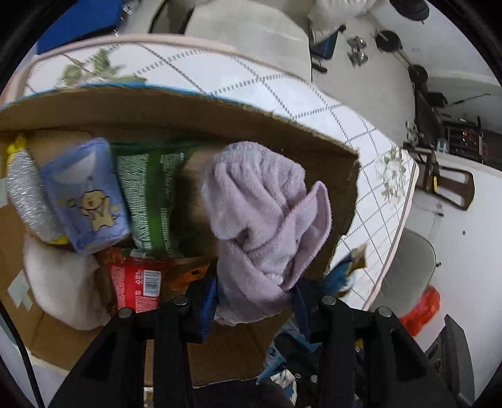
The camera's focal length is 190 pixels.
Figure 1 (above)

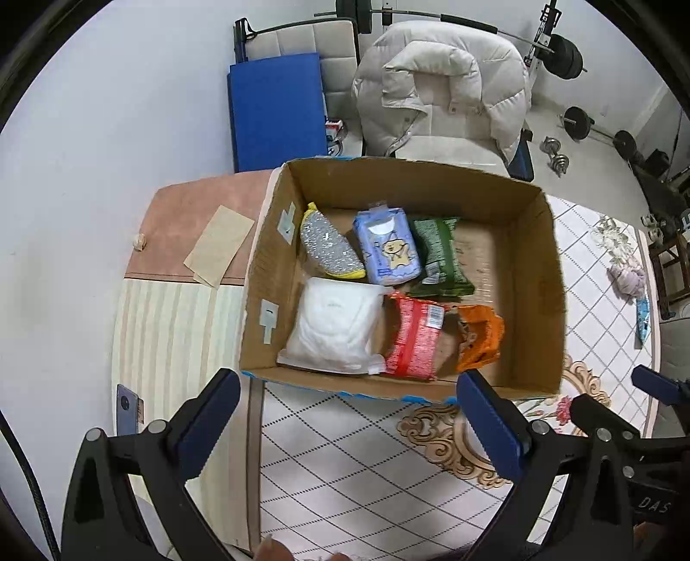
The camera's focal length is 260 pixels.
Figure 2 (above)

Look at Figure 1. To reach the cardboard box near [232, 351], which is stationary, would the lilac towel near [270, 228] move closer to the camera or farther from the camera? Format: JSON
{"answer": "farther"}
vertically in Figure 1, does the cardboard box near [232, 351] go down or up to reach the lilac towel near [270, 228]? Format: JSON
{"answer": "up"}
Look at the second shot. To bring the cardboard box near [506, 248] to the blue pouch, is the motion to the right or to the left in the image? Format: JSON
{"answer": "left"}
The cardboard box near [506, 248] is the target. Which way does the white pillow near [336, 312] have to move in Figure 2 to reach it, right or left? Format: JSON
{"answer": "right"}
